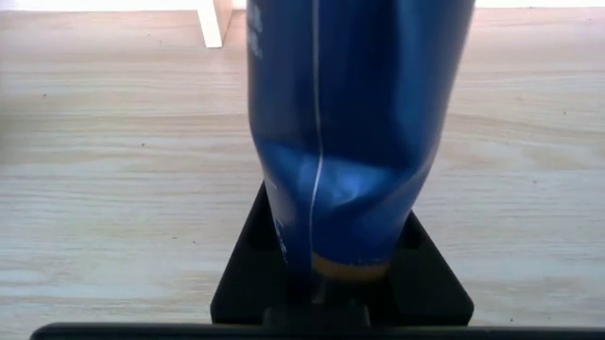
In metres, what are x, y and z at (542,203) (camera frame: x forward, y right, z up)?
(0.211, 0.164, -0.022)

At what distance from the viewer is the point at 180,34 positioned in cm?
36.9

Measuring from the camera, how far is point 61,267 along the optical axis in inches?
7.42

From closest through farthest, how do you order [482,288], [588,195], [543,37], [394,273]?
[394,273] → [482,288] → [588,195] → [543,37]

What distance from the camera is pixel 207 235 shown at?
0.654ft

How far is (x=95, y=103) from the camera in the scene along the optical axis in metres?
0.29

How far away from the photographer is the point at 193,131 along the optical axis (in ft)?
0.86

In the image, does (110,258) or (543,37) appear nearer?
(110,258)

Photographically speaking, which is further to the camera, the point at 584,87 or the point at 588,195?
the point at 584,87

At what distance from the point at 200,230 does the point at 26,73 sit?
0.961 feet

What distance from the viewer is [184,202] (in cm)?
21.6

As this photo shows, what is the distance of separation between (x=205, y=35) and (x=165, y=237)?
0.23 m

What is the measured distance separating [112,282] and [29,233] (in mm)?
75

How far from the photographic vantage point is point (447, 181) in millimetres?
223

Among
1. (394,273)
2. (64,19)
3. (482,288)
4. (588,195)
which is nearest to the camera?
(394,273)

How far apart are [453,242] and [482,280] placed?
2.6 centimetres

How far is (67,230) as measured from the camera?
20.5cm

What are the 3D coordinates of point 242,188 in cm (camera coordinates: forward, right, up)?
(22.2, -4.2, -1.2)

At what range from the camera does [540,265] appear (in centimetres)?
18.4

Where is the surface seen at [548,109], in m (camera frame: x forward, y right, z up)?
(0.268, 0.215, 0.054)

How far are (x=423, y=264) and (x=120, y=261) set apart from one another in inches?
7.24

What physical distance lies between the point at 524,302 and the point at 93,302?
0.795ft

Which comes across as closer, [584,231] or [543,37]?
[584,231]
